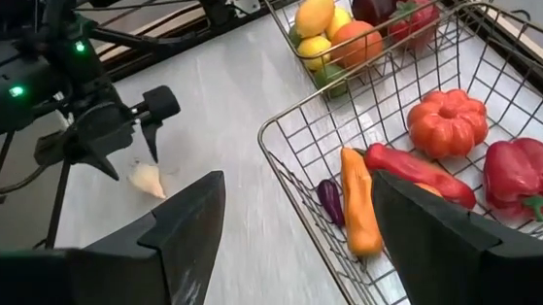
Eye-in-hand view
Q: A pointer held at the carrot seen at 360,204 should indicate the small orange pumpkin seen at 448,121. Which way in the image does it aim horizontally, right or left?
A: Right
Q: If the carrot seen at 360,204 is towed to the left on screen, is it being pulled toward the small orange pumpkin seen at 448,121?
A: No
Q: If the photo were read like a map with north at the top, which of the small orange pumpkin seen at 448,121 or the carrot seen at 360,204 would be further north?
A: The small orange pumpkin
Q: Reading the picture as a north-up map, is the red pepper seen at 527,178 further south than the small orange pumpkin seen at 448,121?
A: Yes
